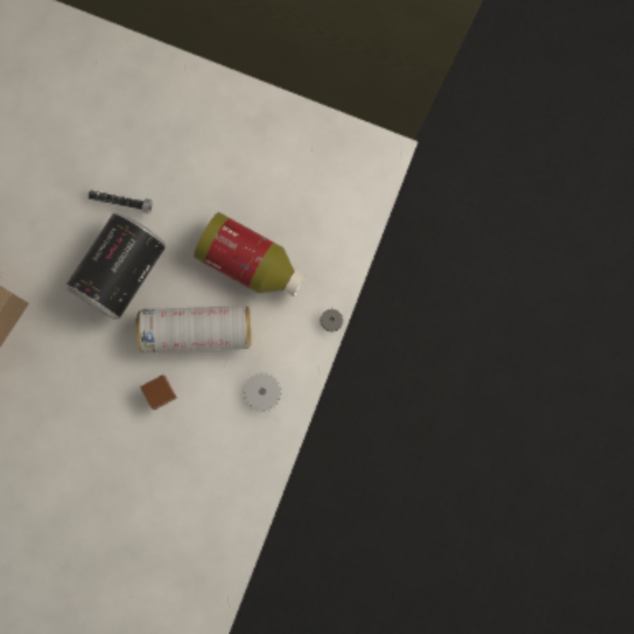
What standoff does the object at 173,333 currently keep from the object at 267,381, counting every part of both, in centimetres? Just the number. 3.2
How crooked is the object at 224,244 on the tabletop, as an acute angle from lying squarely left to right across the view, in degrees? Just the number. 29
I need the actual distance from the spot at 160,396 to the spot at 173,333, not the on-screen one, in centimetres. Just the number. 7.7
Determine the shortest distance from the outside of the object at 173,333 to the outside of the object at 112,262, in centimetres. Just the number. 1.4
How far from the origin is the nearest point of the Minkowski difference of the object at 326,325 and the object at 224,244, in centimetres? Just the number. 4.1
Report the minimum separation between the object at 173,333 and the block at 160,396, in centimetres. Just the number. 2.7
